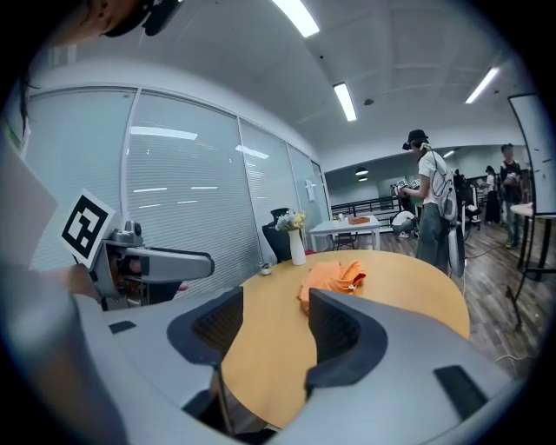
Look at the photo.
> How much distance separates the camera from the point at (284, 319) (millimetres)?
385
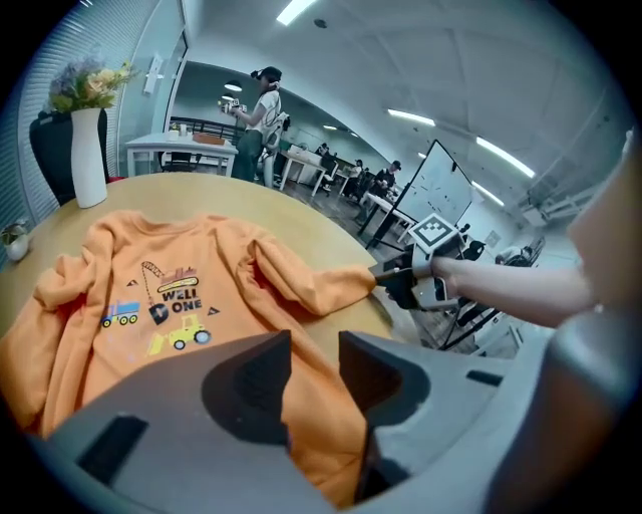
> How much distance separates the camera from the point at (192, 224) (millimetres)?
243
